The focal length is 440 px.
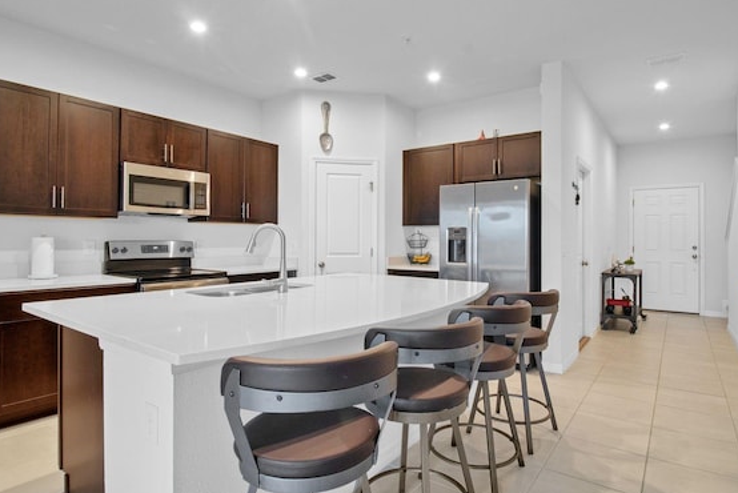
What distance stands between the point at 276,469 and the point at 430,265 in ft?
13.6

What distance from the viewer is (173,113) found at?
4378 millimetres

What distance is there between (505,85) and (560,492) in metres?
3.85

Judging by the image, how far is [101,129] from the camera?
140 inches

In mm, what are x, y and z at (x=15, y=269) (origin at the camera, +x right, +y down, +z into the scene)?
(-2564, 172, 3347)

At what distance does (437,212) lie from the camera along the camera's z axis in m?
4.92

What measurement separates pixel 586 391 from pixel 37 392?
3.86 m

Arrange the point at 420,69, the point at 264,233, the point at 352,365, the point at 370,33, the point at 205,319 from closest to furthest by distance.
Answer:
the point at 352,365
the point at 205,319
the point at 370,33
the point at 420,69
the point at 264,233

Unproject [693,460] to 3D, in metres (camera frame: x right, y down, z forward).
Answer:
(1.73, 1.14, 2.26)

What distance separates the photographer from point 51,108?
327 cm

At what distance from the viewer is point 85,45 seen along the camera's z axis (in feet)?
12.3

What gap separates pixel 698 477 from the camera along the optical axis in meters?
2.09

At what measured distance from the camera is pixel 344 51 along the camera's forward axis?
3833 mm

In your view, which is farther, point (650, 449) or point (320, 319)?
point (650, 449)

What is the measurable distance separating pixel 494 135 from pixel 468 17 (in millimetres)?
1661

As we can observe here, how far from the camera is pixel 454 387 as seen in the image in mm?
1547

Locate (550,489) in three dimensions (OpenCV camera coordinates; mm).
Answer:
(852, 1137, 2012)

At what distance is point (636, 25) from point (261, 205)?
3716 millimetres

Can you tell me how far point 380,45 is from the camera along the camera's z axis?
12.2ft

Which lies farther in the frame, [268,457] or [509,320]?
[509,320]

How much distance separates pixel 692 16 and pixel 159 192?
4.34 metres

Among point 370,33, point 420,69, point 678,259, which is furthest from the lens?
point 678,259

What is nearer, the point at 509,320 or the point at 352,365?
the point at 352,365
